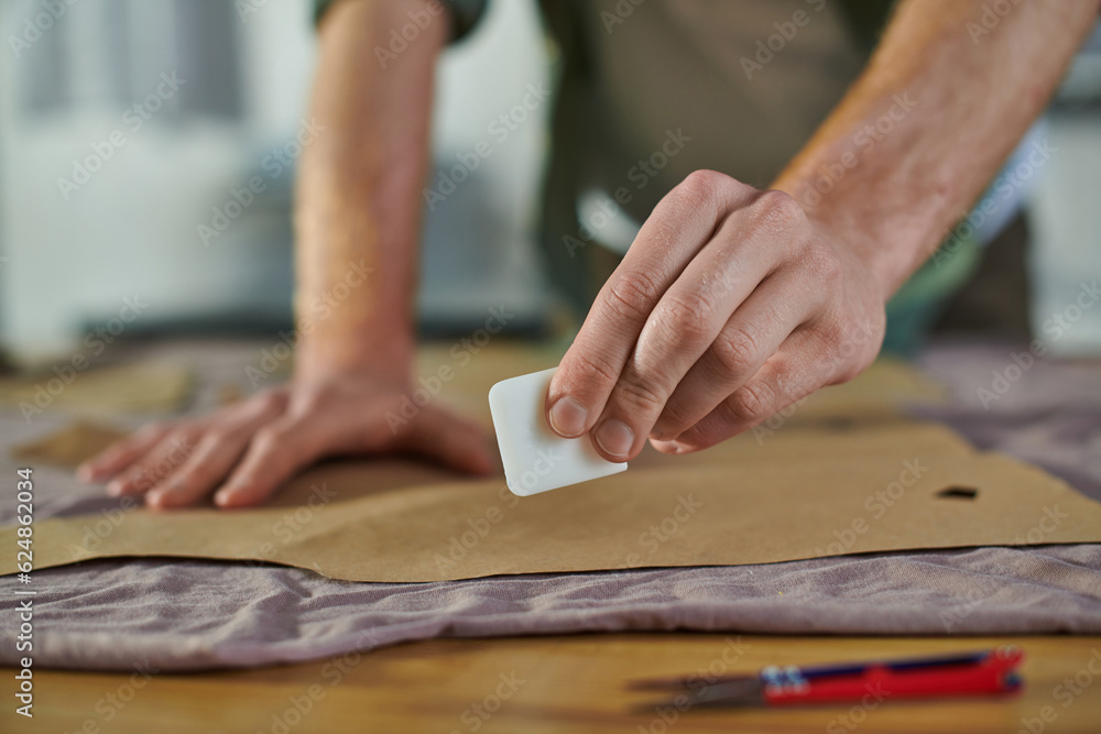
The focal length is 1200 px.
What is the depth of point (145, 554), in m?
0.426
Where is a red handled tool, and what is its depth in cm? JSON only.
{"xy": [858, 682], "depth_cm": 31.4}
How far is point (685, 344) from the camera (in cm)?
37.1
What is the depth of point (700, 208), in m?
0.383
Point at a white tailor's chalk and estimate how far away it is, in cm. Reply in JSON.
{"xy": [538, 440], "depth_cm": 38.9}
